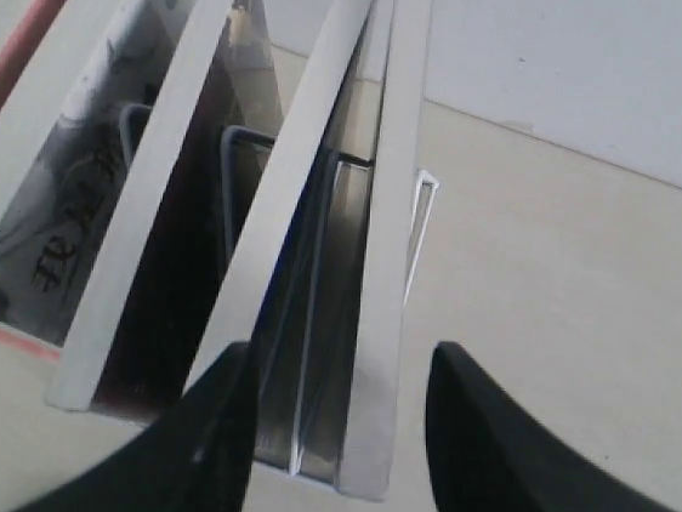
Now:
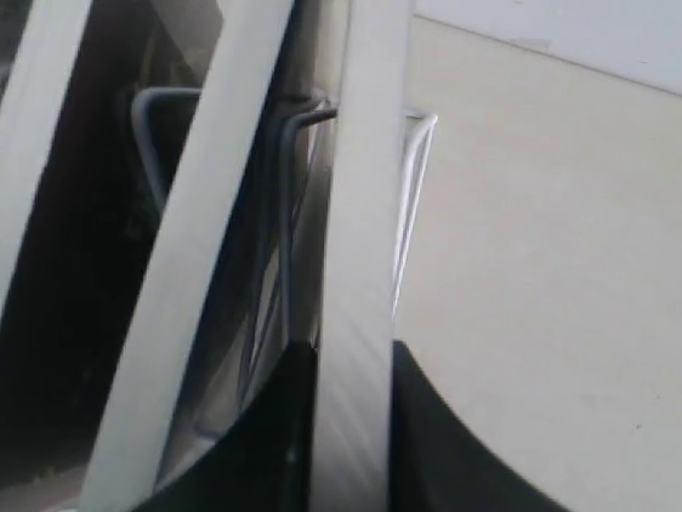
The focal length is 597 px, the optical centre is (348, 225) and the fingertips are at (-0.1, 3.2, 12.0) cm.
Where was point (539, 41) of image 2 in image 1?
[525, 124]
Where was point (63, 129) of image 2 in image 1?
[183, 155]
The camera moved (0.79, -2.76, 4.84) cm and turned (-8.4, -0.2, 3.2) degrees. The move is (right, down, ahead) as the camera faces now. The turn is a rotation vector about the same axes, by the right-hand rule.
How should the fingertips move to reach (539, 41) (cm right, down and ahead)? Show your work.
In image 1: (525, 124)
Lens distortion: small, but the shift is too small to rely on once the turn is undone
Depth ≈ 32.4 cm
Right of the camera = (x − centre x) × depth ÷ focal length = (539 − 348) × 32.4 ÷ 597 = 10.4 cm
Down from the camera = (y − centre y) × depth ÷ focal length = (41 − 225) × 32.4 ÷ 597 = -10.0 cm
From the fingertips = (right, down, depth) − fingertips = (10.4, -10.0, 32.4) − (-0.1, 3.2, 12.0) = (10.5, -13.2, 20.4) cm
Between the fingers? no
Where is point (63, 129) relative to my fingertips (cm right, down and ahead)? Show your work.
In image 1: (183, 155)
Lens distortion: small
With the camera's turn undone = (183, 155) rotated by (8.4, 0.2, -3.2) degrees = (175, 74)
Parallax in x = 175 − 63 = 112 px
Pixels from centre = 175 − 348 = -173 px
Depth = (focal length × move right − pixels from centre × move ahead) ÷ parallax = (597 × 0.79 − (-173) × 4.84) ÷ 112 = (471.63 − (-837.32)) ÷ 112 = 1308.95 ÷ 112 = 11.7 cm
Right of the camera = (x − centre x) × depth ÷ focal length = (63 − 348) × 11.7 ÷ 597 = -5.6 cm
Down from the camera = (y − centre y) × depth ÷ focal length = (129 − 225) × 11.7 ÷ 597 = -1.9 cm
From the fingertips = (right, down, depth) − fingertips = (-5.6, -1.9, 11.7) − (-0.1, 3.2, 12.0) = (-5.5, -5.1, -0.3) cm
Between the fingers? no
